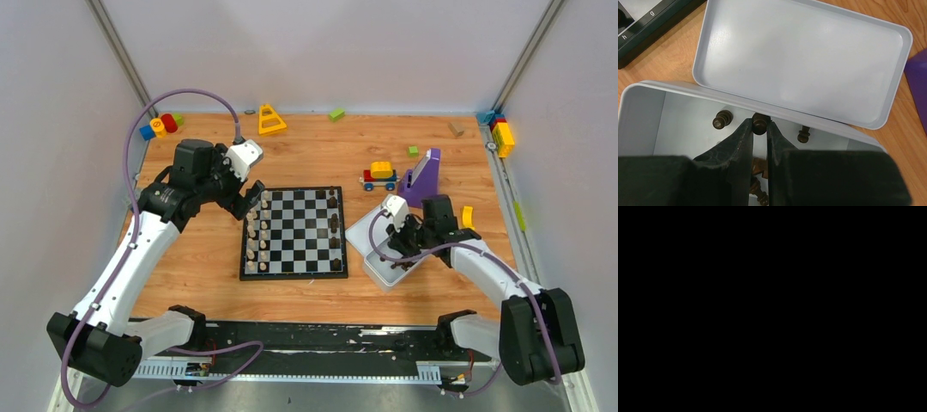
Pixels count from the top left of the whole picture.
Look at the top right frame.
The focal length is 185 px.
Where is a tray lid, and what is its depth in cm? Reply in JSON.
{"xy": [802, 56], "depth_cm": 17.8}
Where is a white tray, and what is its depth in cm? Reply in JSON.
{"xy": [638, 116], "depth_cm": 14.1}
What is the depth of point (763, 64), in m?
0.178
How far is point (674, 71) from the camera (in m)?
0.178
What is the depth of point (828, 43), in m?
0.177
